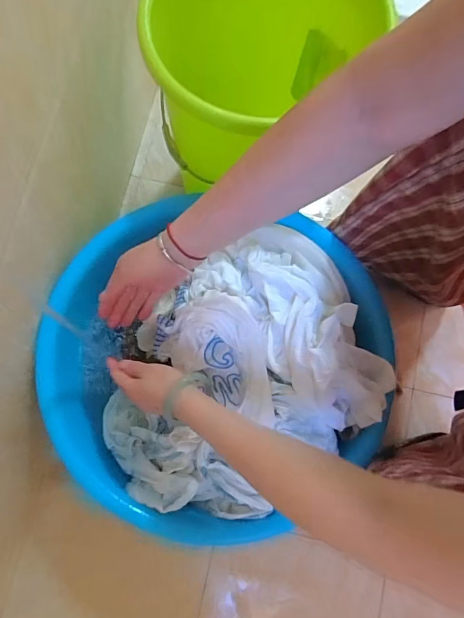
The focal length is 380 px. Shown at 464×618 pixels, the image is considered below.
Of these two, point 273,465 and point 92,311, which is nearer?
point 273,465

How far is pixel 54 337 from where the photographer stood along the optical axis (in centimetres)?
56.7

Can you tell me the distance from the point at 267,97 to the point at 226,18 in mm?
138

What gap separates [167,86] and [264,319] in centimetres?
30.0

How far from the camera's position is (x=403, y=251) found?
22.70 inches

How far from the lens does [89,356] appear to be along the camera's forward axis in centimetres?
58.6

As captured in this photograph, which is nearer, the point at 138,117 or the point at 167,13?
the point at 167,13

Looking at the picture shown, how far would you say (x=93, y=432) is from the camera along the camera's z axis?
21.06 inches

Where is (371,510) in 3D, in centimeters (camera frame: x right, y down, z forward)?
(9.1, 13.8, 23.7)

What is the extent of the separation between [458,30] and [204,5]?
19.10 inches

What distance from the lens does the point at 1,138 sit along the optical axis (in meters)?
0.41

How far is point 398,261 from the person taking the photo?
0.61 metres

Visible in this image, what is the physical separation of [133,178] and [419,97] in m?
0.62

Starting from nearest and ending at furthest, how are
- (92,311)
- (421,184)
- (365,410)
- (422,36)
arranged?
(422,36) → (421,184) → (365,410) → (92,311)

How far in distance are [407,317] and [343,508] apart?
0.57 meters

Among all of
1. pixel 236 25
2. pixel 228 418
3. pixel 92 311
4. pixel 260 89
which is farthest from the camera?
pixel 260 89

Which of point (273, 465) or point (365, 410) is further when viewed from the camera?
point (365, 410)

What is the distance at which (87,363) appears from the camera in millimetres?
582

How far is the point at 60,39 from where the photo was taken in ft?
1.90

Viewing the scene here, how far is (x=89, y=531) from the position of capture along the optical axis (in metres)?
0.62

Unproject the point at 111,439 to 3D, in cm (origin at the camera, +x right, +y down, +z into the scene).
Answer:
(-18.1, 20.4, 53.4)

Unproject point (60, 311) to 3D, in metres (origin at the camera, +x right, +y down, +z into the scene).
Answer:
(-0.261, 0.016, 0.574)

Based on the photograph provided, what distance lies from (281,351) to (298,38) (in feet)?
1.66
